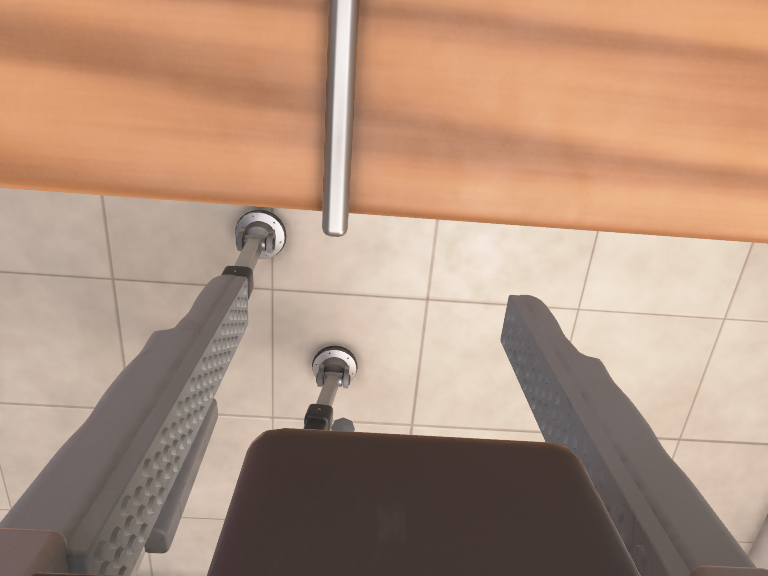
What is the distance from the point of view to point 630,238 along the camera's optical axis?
105.9 cm

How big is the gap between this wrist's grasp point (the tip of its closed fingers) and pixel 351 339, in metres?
0.978

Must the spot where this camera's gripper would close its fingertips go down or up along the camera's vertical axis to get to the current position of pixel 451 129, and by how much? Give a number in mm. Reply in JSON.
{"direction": "up", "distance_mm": 88}

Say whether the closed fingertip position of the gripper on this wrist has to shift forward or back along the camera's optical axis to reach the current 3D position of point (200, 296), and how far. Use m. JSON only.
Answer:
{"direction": "back", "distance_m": 0.021}

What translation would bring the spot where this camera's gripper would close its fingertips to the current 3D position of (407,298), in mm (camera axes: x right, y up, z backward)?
(51, -15, -934)

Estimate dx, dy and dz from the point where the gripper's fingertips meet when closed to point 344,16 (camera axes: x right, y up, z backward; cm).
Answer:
(-1.6, 13.1, -7.4)

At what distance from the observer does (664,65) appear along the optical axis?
26.2 centimetres

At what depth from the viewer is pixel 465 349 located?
45.41 inches

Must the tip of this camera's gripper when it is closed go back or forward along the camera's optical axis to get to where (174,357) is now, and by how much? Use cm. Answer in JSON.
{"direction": "back", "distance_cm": 5.2}

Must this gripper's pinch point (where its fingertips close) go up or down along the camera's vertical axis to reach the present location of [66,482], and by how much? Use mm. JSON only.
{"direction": "down", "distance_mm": 23}

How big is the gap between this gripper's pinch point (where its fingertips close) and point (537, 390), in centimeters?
5.6

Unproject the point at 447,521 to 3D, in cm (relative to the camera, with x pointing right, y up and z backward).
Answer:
(0.5, -1.8, -4.1)

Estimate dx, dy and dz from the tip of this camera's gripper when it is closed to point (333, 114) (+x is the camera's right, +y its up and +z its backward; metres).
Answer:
(-0.023, 0.091, -0.091)

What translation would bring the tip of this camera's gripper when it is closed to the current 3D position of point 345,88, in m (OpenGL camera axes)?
(-0.016, 0.102, -0.086)

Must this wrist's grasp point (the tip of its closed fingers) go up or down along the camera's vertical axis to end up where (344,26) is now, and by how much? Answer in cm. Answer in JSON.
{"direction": "up", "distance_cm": 12.7}

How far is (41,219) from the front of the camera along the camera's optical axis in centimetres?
102.1

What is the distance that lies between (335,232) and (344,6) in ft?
0.351

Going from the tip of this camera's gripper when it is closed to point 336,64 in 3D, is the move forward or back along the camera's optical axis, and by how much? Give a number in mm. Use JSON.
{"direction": "forward", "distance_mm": 82}
